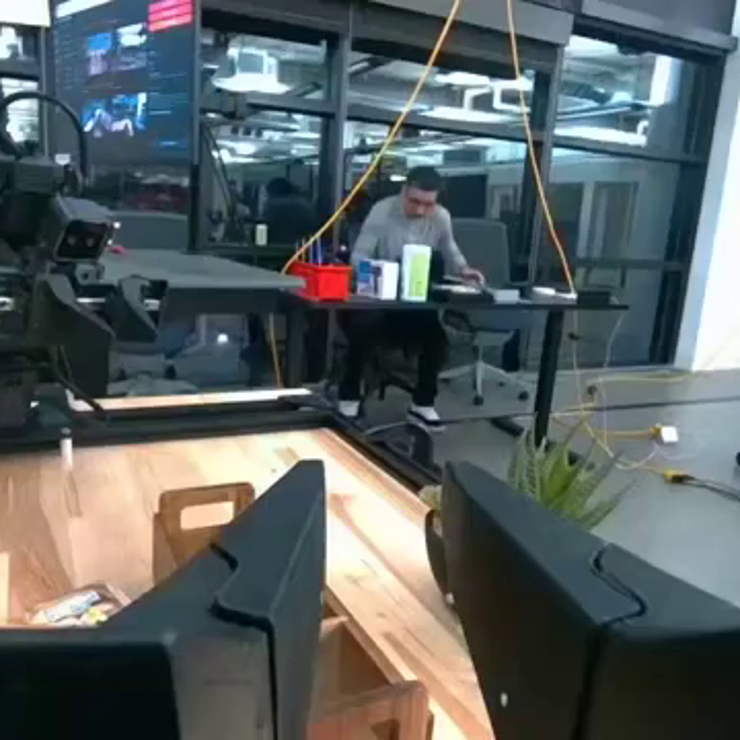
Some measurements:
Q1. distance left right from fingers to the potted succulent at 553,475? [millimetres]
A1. right 132 millimetres

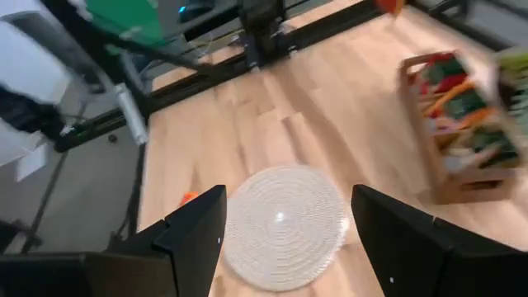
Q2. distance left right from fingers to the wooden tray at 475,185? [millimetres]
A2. right 242 millimetres

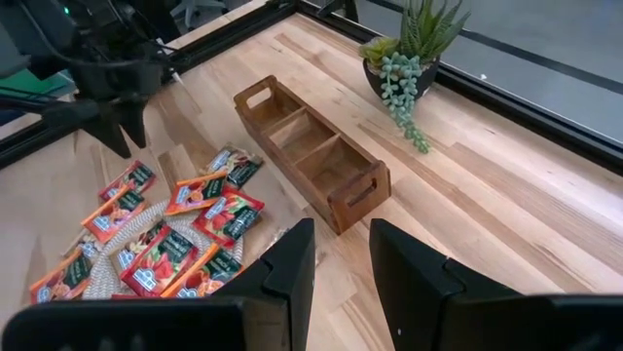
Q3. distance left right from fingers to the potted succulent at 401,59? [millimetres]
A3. right 92 millimetres

